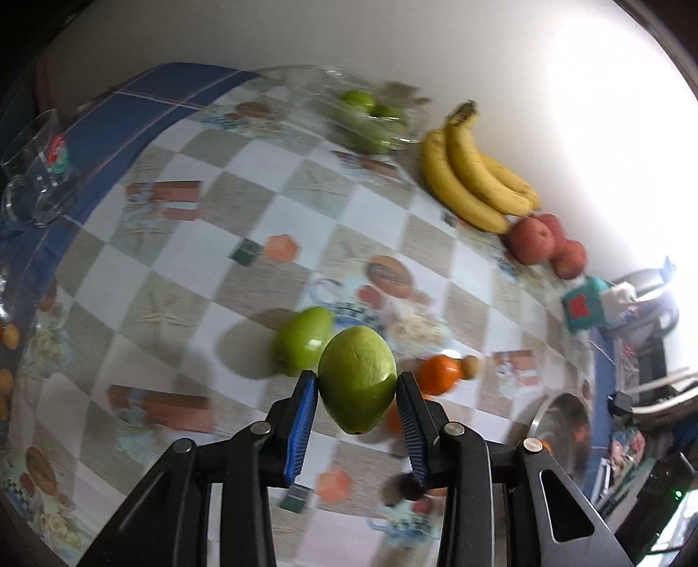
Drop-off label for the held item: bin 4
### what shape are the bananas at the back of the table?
They are long and curved.

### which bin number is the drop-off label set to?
bin 4

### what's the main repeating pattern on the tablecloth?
grey and white checks

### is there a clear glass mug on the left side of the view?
Yes, a clear glass mug is at the left edge.

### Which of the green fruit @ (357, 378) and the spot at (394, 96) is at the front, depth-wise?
The green fruit @ (357, 378).

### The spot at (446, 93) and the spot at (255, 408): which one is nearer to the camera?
The spot at (255, 408).

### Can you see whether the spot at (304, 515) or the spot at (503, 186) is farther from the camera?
The spot at (503, 186).

